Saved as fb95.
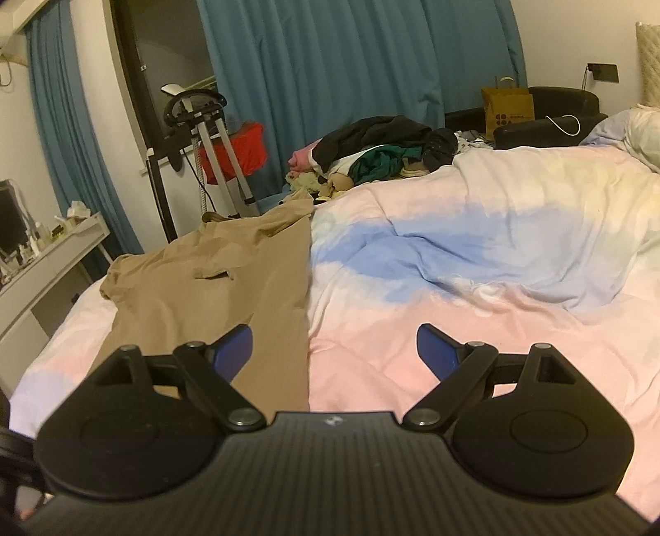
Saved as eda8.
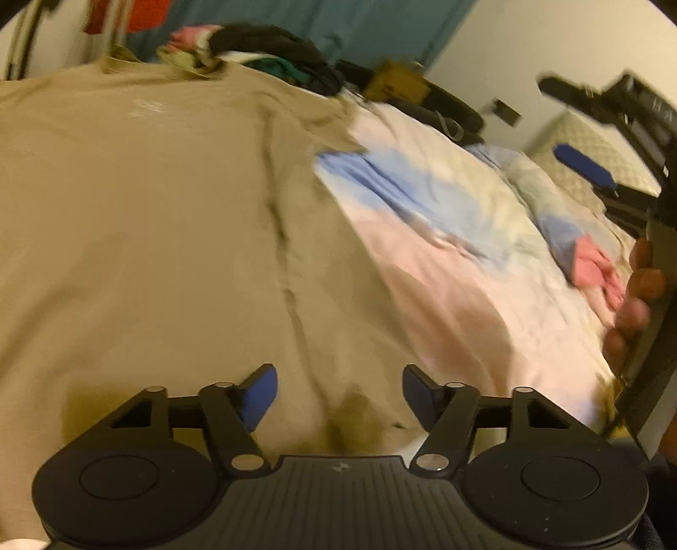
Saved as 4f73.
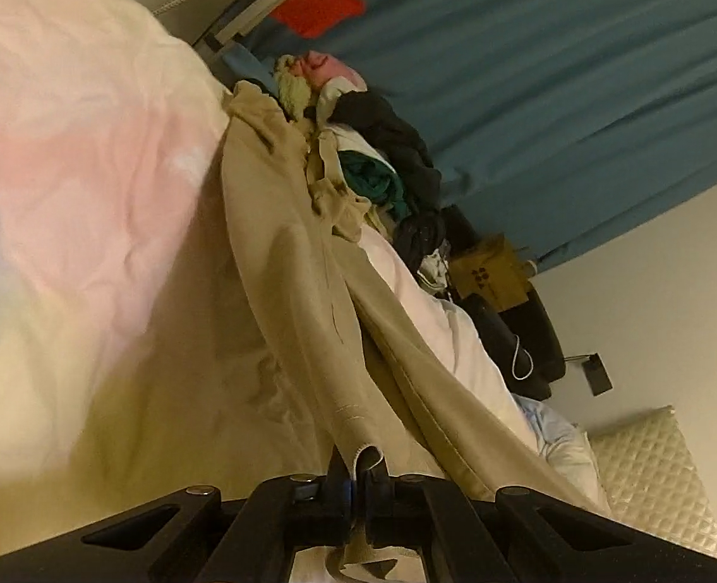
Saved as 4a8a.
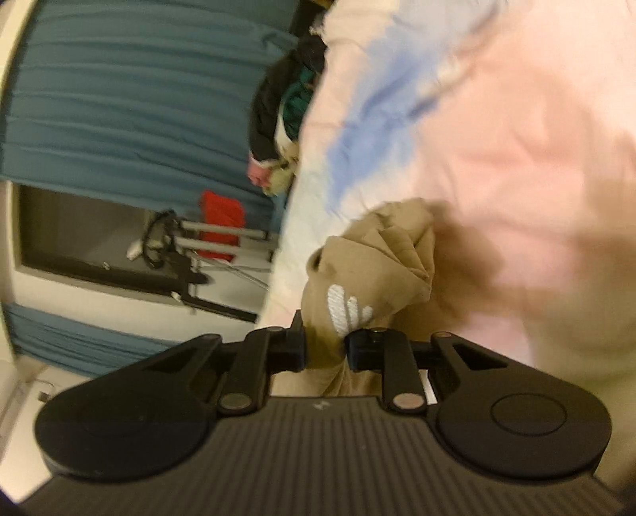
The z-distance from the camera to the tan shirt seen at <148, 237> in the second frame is 20.0 centimetres.
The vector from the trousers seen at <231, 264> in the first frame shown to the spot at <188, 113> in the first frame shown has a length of 77.8 centimetres.
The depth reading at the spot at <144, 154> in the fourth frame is 126.0 centimetres.
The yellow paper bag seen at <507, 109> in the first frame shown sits 122.5 centimetres from the camera.
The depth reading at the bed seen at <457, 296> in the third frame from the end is 33.3 centimetres.
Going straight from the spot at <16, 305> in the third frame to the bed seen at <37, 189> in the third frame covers 10.1 centimetres.
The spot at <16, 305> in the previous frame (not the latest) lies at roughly 23.6 centimetres from the camera.
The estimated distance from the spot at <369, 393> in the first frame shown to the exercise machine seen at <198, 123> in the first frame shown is 109.8 centimetres.
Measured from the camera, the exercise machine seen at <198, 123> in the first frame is 97.5 centimetres away.
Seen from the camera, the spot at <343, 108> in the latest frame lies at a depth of 43.2 centimetres.
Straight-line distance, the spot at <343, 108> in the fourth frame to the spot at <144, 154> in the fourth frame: 128.6 centimetres.
